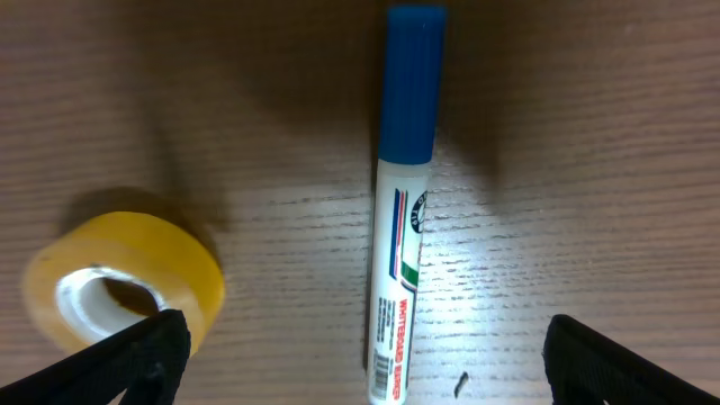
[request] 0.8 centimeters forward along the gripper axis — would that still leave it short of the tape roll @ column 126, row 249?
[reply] Yes
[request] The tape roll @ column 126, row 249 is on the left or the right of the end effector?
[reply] Left
